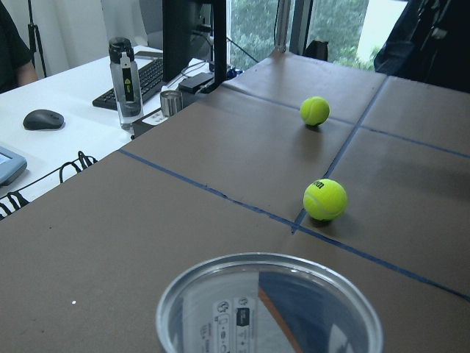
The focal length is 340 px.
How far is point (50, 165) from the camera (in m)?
0.821
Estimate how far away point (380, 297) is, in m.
0.453
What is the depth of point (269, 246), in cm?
51.9
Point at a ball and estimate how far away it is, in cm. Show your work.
Location: (325, 198)
Endpoints: (303, 200), (346, 200)
Apparent size = 346 - 303 = 43 px
Real size: about 6.7 cm
Distance from the camera = focal length * real size / apparent size = 340 * 6.7 / 43 = 53.0 cm
